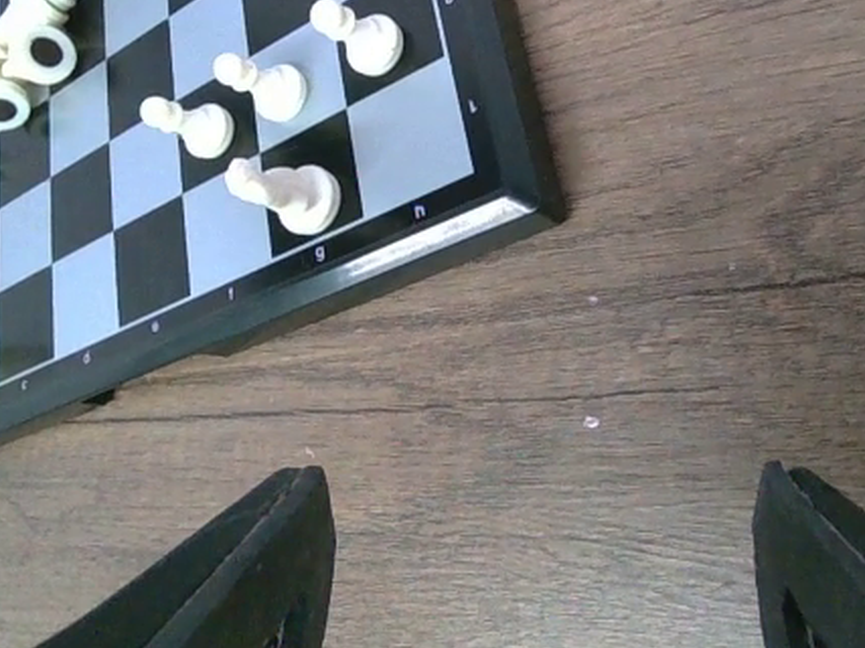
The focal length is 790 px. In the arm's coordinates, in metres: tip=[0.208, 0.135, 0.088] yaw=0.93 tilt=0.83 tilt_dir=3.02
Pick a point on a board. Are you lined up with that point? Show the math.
Board: pixel (94, 252)
Where the gripper would land if lowered vertically: (723, 485)
Offset right in the picture ≈ -0.191 m
Offset up in the picture ≈ 0.066 m
Picture right, in the arm's axes = (cos(yaw), sin(yaw)) = (cos(0.93), sin(0.93)) = (0.598, 0.802)
Picture up, in the arm's axes = (-sin(yaw), cos(yaw)) = (-0.802, 0.598)
Move = offset right * picture right + offset up * picture up = -0.191 * (0.598, 0.802) + 0.066 * (-0.802, 0.598) = (-0.167, -0.114) m
Goal = tip + move = (0.208, 0.135) + (-0.167, -0.114) = (0.041, 0.021) m
Length of the move = sqrt((-0.167)^2 + (-0.114)^2) = 0.202 m
Lined up (within 0.02 m)? 0.202 >= 0.02, so no
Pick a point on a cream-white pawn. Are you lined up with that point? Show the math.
Cream-white pawn: pixel (300, 195)
Where the gripper would land if lowered vertically: (723, 485)
Offset right in the picture ≈ -0.092 m
Offset up in the picture ≈ 0.067 m
Picture right, in the arm's axes = (cos(yaw), sin(yaw)) = (cos(0.93), sin(0.93)) = (0.598, 0.802)
Picture up, in the arm's axes = (-sin(yaw), cos(yaw)) = (-0.802, 0.598)
Move = offset right * picture right + offset up * picture up = -0.092 * (0.598, 0.802) + 0.067 * (-0.802, 0.598) = (-0.109, -0.034) m
Goal = tip + move = (0.208, 0.135) + (-0.109, -0.034) = (0.099, 0.101) m
Length of the move = sqrt((-0.109)^2 + (-0.034)^2) = 0.114 m
Lined up (within 0.02 m)? 0.114 >= 0.02, so no
